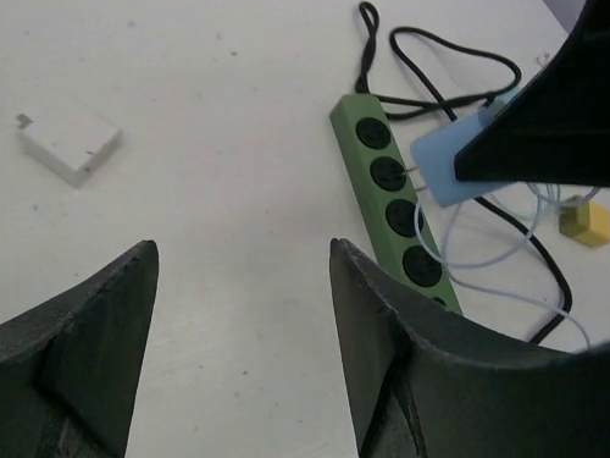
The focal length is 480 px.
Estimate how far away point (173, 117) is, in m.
0.442
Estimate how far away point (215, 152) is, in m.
0.436
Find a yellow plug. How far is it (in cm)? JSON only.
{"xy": [587, 222], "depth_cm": 48.8}
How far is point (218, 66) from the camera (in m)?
0.487
